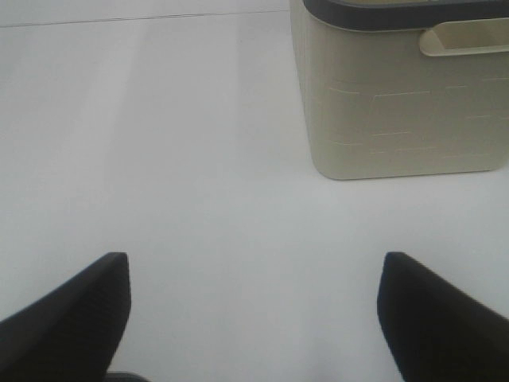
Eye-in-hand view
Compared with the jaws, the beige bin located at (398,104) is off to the right.
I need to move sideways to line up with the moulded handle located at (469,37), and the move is 16.7 centimeters to the right.
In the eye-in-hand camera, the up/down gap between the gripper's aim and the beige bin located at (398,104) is 0.9 centimeters up.
